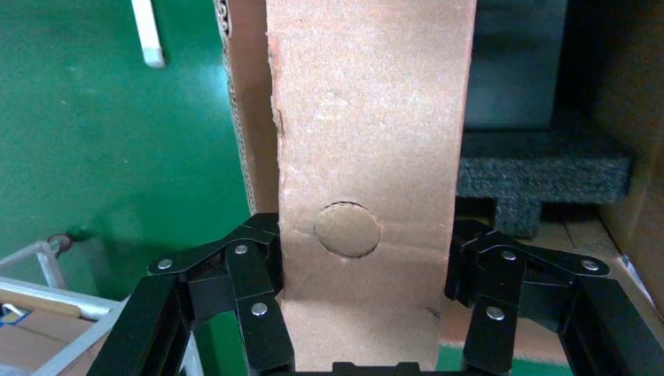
How much more remote from the camera is the point at (61, 29) than the large cardboard box at (655, 132)? [meters]
1.02

How much more remote from the camera is the point at (131, 12) than the point at (480, 170)? [meters]
0.84

How much more remote from the camera is the point at (44, 304) than the point at (82, 362)? [meters]
0.21

How much more remote from the camera is the point at (110, 162) than the point at (194, 119)? [meters]
0.21

